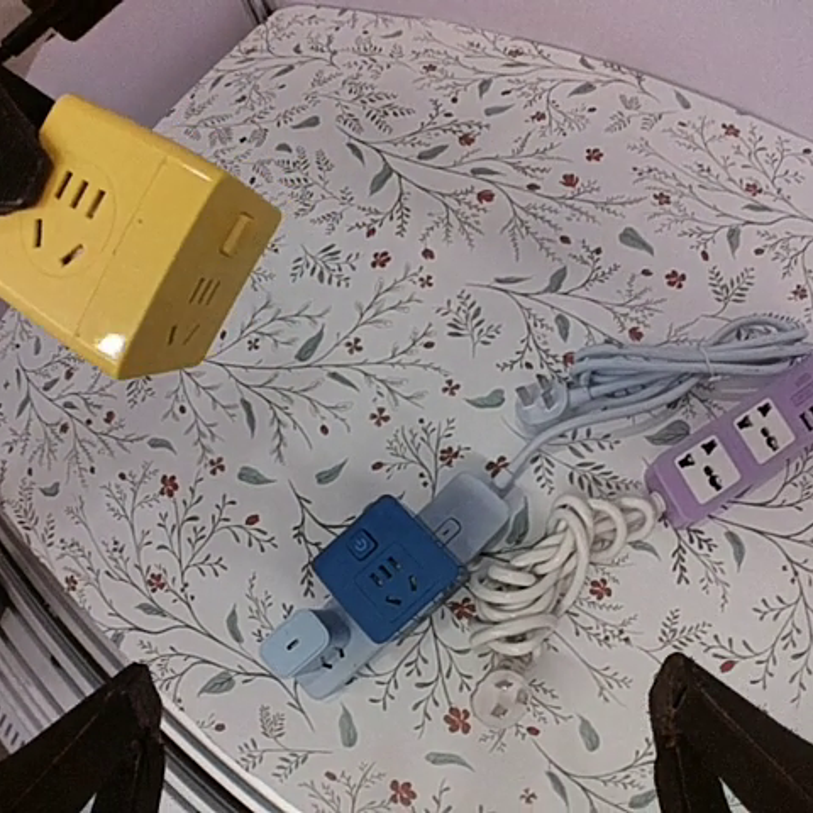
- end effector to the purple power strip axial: 8.5 inches.
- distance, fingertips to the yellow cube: 4.5 inches.
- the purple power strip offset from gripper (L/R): Right 8.8 inches.
